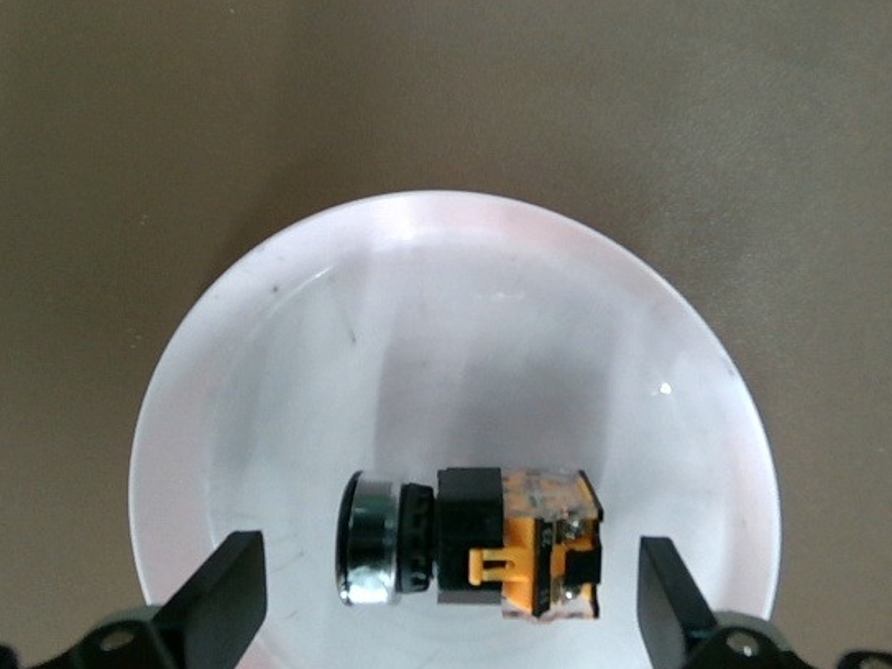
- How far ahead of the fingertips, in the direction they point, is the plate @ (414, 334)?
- 3.4 cm
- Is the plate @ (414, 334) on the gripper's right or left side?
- left
